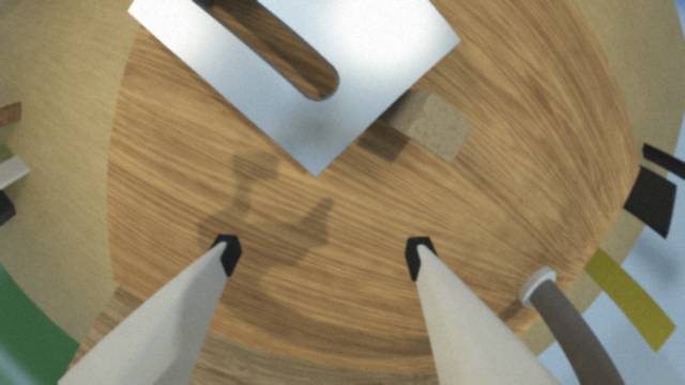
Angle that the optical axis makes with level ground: 65°
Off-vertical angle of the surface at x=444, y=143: 90°
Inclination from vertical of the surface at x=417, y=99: 0°
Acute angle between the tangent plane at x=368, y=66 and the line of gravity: 90°
